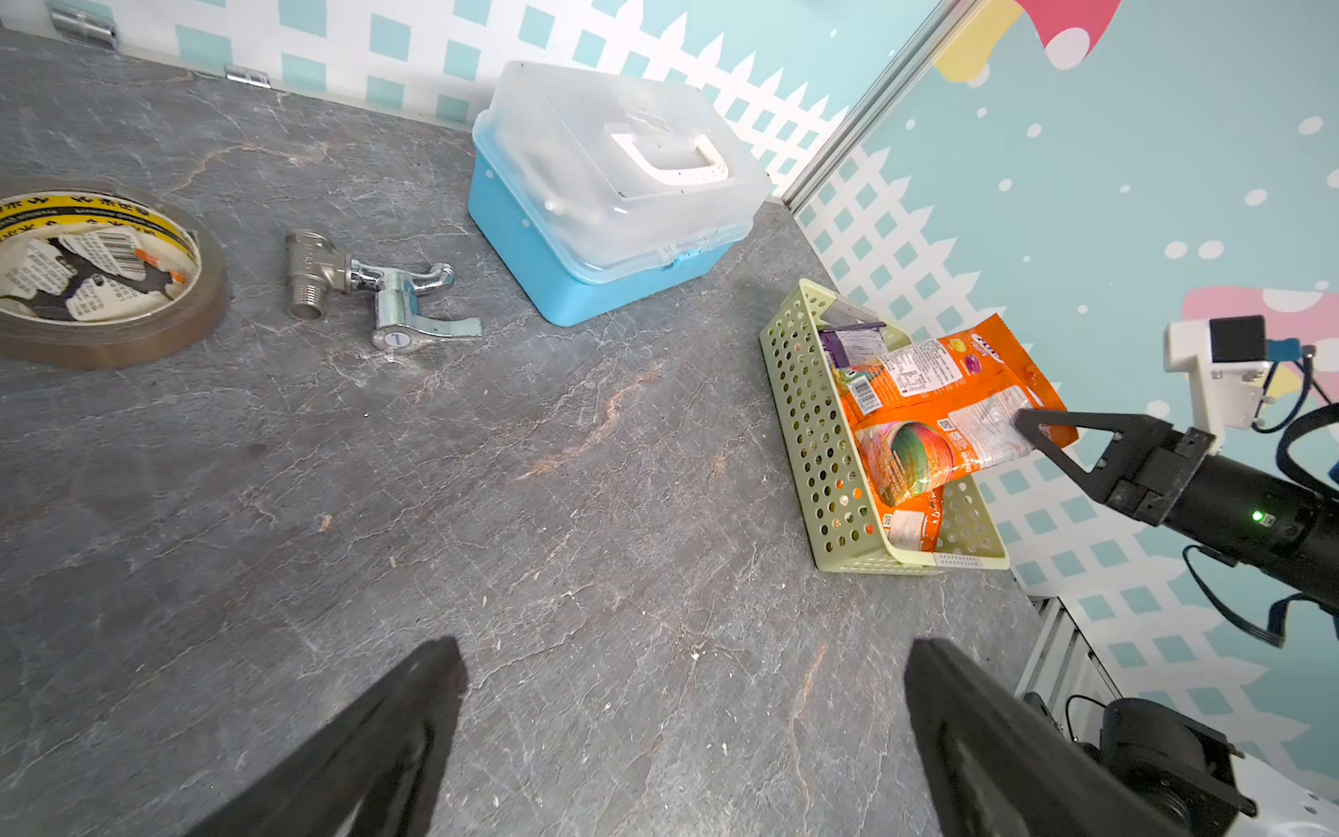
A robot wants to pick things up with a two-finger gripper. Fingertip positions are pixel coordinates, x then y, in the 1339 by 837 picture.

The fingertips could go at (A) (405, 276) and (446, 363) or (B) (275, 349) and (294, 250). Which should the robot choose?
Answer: A

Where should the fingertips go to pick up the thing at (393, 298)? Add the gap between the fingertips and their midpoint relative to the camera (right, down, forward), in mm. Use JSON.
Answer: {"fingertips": [[377, 367], [379, 264]], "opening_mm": 83, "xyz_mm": [-202, -59, 318]}

